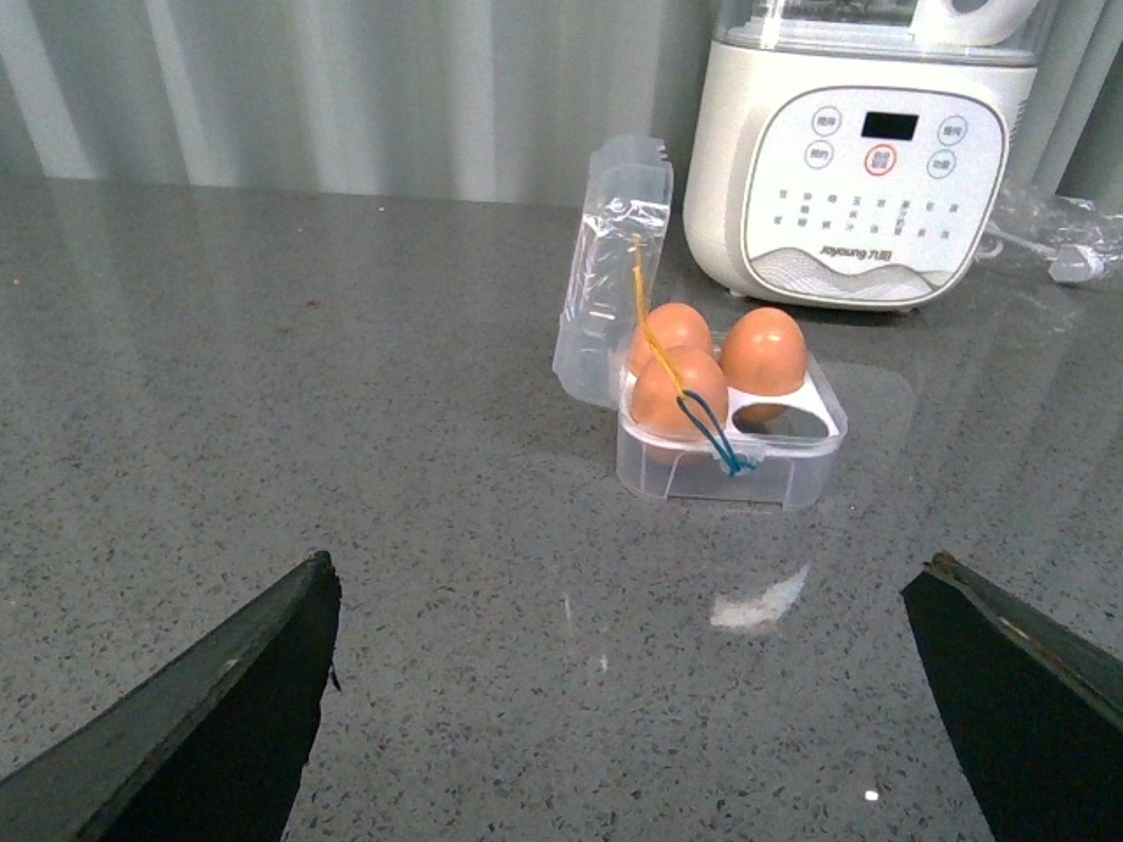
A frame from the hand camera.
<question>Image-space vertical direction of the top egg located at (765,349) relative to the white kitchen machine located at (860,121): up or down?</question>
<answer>down</answer>
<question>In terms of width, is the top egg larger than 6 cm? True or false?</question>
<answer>false</answer>
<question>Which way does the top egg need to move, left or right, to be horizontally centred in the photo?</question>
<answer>left</answer>
